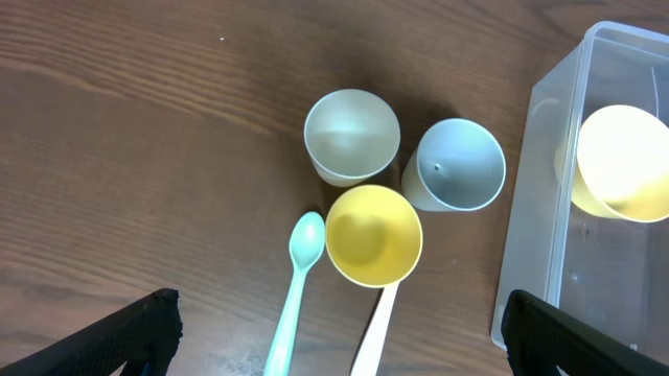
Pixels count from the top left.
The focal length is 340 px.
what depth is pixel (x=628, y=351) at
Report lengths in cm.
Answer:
Roughly 6.2 centimetres from the viewpoint.
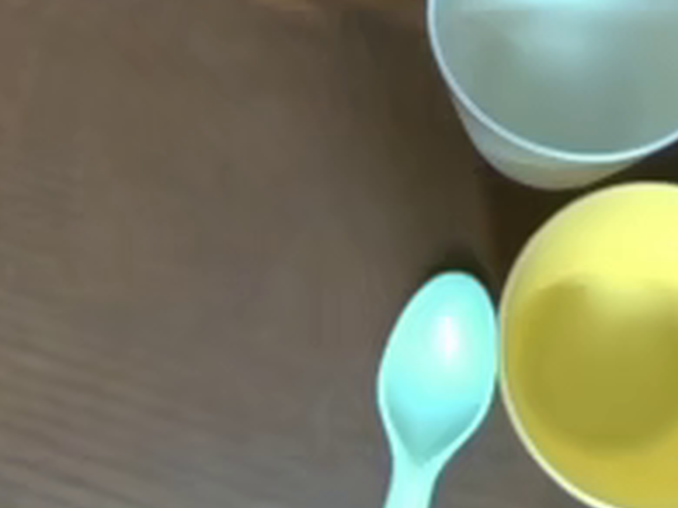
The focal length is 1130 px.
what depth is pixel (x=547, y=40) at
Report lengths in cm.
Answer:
Roughly 33.7 centimetres from the viewpoint.
